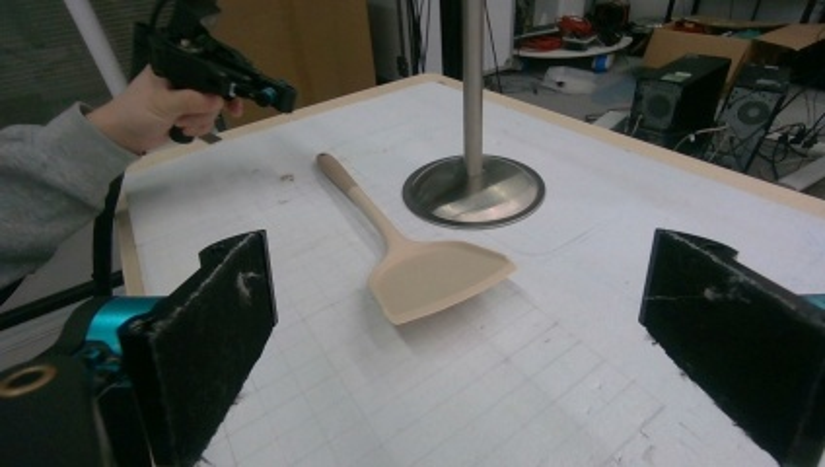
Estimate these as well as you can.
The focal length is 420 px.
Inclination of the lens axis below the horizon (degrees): 36
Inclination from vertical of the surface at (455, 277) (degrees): 74
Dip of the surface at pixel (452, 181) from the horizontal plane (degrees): 9
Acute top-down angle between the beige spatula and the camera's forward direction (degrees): 25
